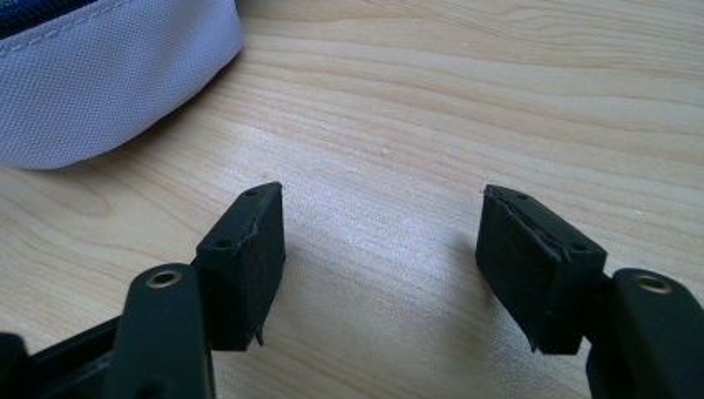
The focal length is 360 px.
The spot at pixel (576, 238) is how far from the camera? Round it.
0.07 m

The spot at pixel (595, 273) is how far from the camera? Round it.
0.06 m

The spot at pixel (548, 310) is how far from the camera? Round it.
0.07 m

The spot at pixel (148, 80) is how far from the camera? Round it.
0.11 m

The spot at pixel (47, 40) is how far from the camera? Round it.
0.09 m

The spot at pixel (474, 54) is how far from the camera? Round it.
0.15 m

